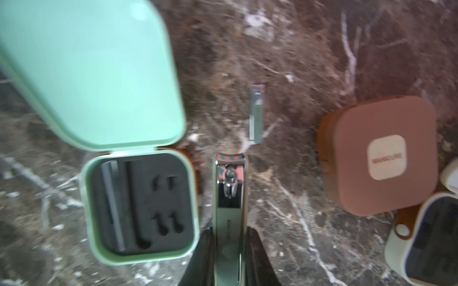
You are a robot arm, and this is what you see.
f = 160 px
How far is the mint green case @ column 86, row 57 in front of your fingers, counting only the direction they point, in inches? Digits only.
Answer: 2.8
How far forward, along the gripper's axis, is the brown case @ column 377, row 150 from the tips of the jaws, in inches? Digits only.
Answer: 3.1
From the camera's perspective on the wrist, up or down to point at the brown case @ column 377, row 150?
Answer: up
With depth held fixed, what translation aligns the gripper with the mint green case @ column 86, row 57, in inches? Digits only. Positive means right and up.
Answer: [-4.2, 3.6]
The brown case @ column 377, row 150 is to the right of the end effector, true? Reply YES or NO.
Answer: YES
